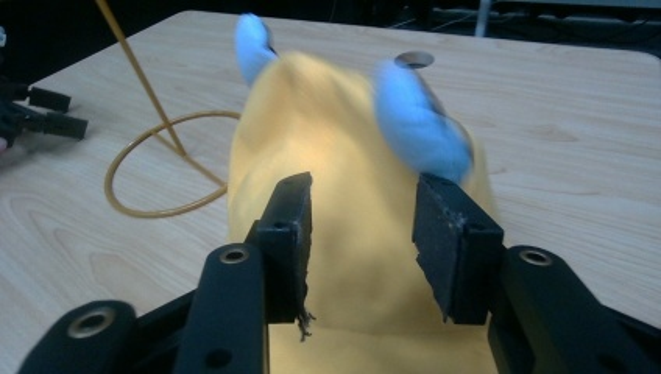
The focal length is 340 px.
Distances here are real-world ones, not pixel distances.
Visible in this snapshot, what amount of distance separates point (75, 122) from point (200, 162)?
175 mm

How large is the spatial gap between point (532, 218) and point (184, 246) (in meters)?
0.27

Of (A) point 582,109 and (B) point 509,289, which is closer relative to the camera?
(B) point 509,289

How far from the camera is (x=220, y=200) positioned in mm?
300

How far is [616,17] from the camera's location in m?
1.69

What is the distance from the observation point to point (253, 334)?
5.0 cm

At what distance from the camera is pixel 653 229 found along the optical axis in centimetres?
22.8

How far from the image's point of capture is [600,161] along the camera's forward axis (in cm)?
27.7

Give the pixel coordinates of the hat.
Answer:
(343, 234)

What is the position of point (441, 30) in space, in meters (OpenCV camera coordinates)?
(0.609, -0.850, 1.833)

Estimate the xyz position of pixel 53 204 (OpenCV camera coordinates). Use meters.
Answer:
(-0.266, 0.018, 0.324)

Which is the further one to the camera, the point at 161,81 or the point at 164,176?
the point at 161,81

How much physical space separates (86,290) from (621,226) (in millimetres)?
386

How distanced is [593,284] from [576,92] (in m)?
0.23

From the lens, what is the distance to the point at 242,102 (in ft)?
1.36

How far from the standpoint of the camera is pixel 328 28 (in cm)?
54.7

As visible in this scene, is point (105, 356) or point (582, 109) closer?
point (105, 356)

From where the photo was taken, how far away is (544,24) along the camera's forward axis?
1786mm
